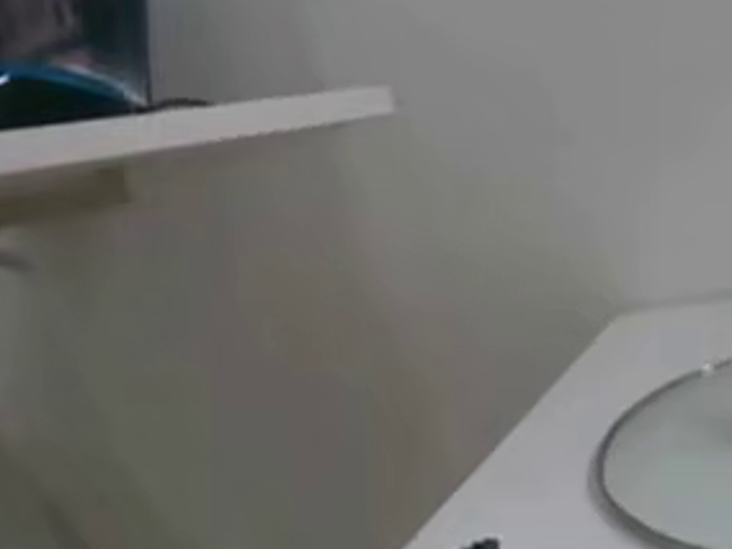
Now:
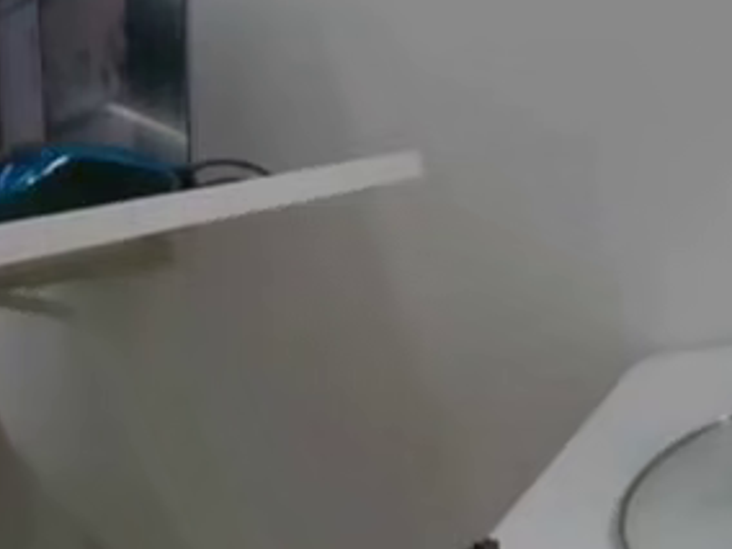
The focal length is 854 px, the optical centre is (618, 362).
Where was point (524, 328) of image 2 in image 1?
[499, 283]
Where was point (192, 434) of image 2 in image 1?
[156, 392]
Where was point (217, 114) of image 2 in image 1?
[180, 58]
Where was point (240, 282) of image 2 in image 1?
[205, 234]
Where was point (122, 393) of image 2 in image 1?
[83, 350]
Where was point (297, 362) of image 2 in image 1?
[265, 317]
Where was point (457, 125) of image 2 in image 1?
[430, 71]
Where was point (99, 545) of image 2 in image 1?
[61, 507]
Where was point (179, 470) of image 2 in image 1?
[143, 429]
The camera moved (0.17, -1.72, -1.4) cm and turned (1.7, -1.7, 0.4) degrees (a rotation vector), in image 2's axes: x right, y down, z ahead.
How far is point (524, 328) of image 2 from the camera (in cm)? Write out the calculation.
In image 1: (499, 283)
Lens distortion: small
Without the rotation = (499, 283) rotated by (-1.7, 1.7, -0.4) degrees = (525, 309)
Disparity in y = 309 - 328 = -19 px
Pixels from centre = 309 - 362 = -53 px
Depth = (focal length × move down - pixels from centre × move ahead) / disparity = (854 × (-1.72) - (-53) × (-1.4)) / (-19) = (-1468.88 - 74.2) / (-19) = -1543.08 / (-19) = 81.2 cm
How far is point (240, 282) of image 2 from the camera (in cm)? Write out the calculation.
In image 1: (205, 234)
Lens distortion: small
Without the rotation = (205, 234) rotated by (-1.7, 1.7, -0.4) degrees = (237, 264)
Disparity in y = 264 - 282 = -18 px
Pixels from centre = 264 - 362 = -98 px
Depth = (focal length × move down - pixels from centre × move ahead) / disparity = (854 × (-1.72) - (-98) × (-1.4)) / (-18) = (-1468.88 - 137.2) / (-18) = -1606.08 / (-18) = 89.2 cm
